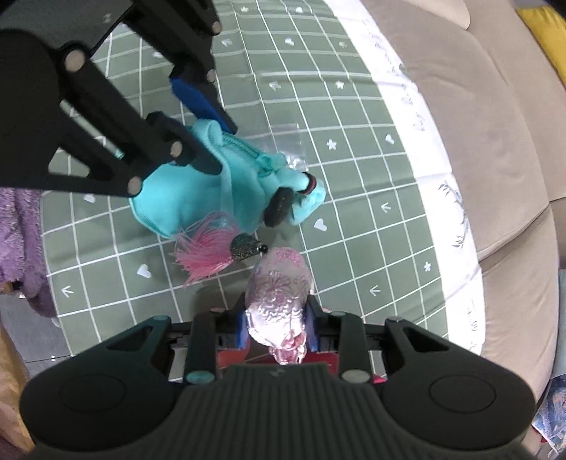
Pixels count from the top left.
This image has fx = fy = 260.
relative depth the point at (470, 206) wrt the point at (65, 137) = 33 centimeters.
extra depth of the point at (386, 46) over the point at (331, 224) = 8 centimeters.
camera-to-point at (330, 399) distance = 5 centimeters.
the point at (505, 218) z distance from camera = 41 centimeters.
